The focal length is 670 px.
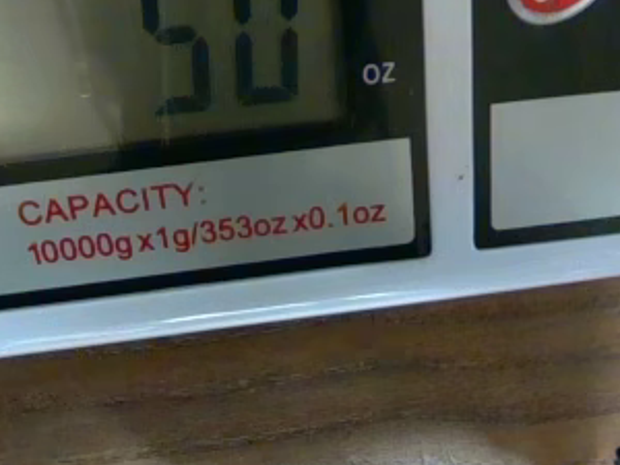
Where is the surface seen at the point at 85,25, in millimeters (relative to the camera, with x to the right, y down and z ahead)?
(-23, -21, 69)

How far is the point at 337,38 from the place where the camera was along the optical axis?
72mm

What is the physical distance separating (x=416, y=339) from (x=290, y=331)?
0.019m

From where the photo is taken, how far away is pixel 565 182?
80mm

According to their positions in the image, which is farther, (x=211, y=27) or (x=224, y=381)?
(x=224, y=381)

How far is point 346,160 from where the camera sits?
0.076m

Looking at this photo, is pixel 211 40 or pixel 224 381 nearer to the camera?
pixel 211 40

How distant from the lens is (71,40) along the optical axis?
0.225ft

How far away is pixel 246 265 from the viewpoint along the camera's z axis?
78mm

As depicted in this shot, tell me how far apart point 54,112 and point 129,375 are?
0.041m

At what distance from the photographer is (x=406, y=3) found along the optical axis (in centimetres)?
7.2

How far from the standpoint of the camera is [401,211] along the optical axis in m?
0.078

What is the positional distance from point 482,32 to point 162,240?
42 millimetres

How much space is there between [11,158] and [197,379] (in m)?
0.042

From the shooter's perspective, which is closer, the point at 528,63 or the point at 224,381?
the point at 528,63

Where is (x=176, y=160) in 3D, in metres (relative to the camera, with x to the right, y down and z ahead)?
(-0.015, -0.008, 0.073)

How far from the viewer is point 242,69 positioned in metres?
0.072

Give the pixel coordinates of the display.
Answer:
(75, 65)
